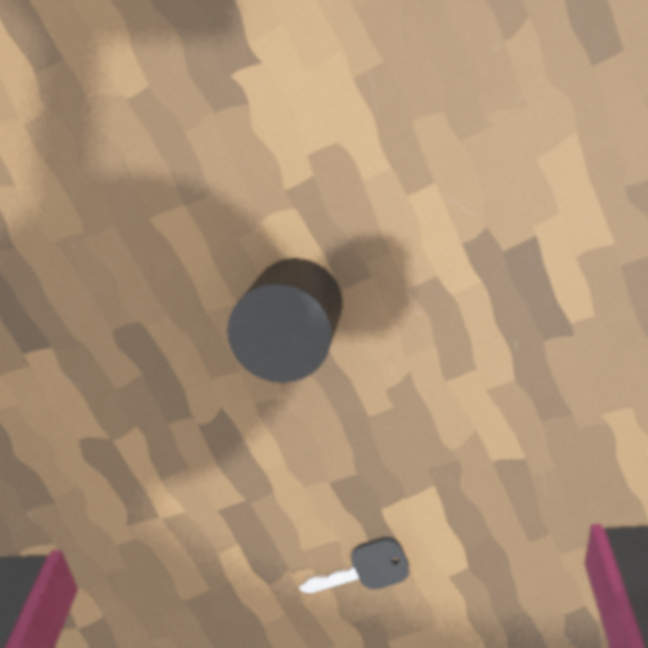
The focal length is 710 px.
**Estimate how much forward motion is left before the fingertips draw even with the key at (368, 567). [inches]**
5.6 in

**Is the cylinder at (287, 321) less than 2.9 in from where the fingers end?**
no

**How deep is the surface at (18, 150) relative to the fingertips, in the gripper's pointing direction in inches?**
7.8 in

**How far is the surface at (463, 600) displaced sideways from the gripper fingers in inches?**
right by 1.7 in

